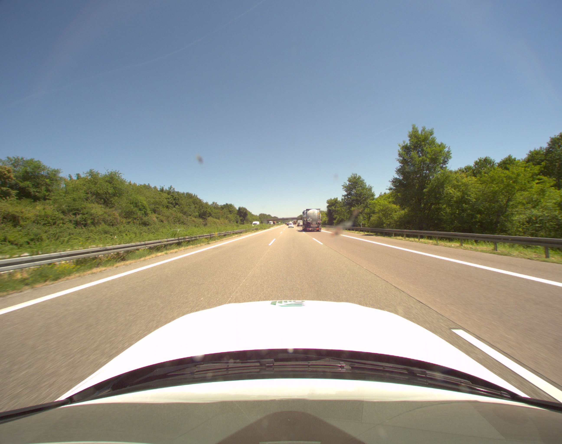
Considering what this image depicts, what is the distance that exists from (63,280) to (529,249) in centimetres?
1896

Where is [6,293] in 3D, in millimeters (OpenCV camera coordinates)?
(-6680, 1715, 5047)

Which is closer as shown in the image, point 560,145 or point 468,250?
point 468,250

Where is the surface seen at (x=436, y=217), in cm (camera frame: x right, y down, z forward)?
(1518, -32, 2106)

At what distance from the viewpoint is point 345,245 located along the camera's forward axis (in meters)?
13.7

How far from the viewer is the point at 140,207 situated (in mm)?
44359

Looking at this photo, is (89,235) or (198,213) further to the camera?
(198,213)

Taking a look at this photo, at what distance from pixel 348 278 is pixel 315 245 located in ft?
26.3

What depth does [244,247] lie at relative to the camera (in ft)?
45.4

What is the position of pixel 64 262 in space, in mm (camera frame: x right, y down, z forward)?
(-7241, 1361, 6903)

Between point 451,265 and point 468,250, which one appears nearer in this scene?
point 451,265

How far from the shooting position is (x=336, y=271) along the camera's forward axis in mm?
6377

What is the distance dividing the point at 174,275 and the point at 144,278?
797 millimetres

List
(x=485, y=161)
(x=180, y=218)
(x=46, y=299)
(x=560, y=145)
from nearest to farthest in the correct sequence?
(x=46, y=299) → (x=560, y=145) → (x=485, y=161) → (x=180, y=218)

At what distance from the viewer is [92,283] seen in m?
5.68

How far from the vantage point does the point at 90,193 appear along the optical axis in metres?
40.9

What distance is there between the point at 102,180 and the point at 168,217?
15.7 m

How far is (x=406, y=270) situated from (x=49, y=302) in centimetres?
883

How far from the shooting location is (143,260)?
9.67 metres

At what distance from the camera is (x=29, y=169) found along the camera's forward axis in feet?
129

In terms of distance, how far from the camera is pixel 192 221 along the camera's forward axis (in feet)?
220

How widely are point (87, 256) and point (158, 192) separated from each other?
2484 inches

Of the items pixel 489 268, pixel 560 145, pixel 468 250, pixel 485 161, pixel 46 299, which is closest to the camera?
pixel 46 299
